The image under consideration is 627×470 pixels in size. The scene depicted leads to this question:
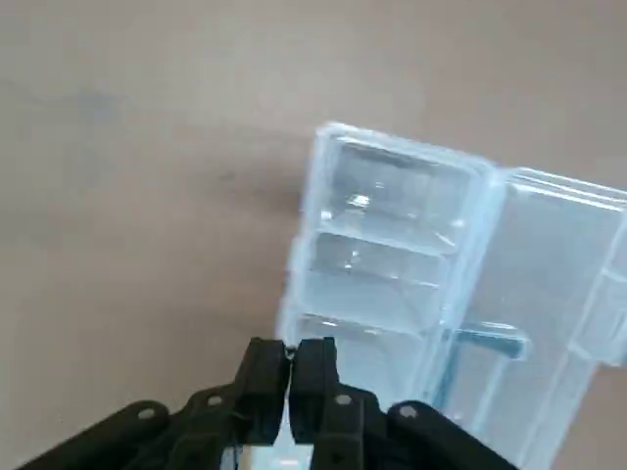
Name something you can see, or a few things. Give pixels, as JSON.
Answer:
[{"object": "screw", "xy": [291, 351]}]

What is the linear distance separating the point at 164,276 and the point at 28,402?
202mm

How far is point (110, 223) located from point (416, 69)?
29.1 cm

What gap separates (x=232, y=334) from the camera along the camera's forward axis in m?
0.356

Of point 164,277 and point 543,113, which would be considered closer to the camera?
point 543,113

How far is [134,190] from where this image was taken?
1.071ft

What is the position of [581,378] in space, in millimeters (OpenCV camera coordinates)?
(191, 101, 271)

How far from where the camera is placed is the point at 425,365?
0.863ft

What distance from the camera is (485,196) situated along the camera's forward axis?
22.8 cm

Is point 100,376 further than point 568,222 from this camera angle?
Yes

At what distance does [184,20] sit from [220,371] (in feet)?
1.012

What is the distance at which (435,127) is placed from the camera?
310 mm

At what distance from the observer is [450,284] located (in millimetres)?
248

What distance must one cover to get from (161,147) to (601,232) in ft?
1.171

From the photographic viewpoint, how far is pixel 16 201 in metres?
0.330

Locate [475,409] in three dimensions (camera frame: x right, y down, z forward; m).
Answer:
(0.123, 0.132, 0.290)

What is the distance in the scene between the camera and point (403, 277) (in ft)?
1.088
